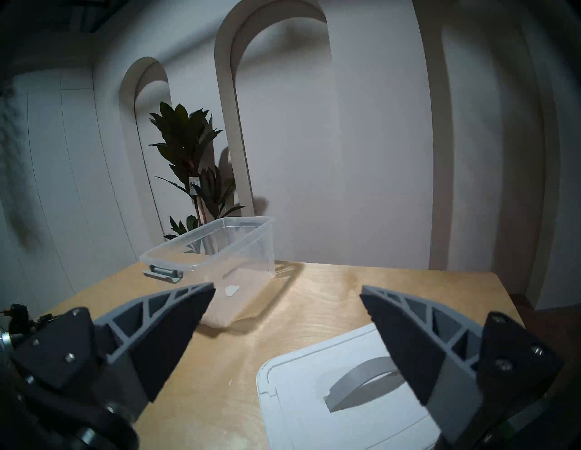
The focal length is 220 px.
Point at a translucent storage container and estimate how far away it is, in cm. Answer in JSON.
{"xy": [228, 252], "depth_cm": 41.6}
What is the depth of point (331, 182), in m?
1.545
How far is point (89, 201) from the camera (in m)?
2.081
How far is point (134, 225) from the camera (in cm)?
235.3
